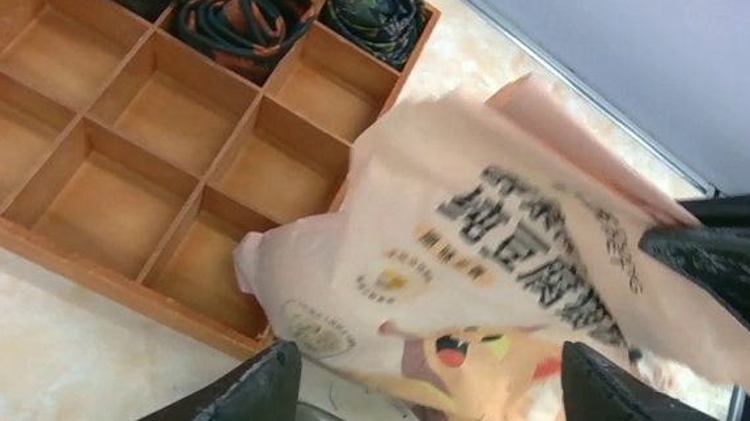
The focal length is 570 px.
Query: Q: lateral offset of the bag @ (471, 264) from the end effector's fingertips. [mm]
Result: Right: 19 mm.
Query: At what distance from the camera does the bag @ (471, 264) appear? [mm]
Result: ~258 mm.
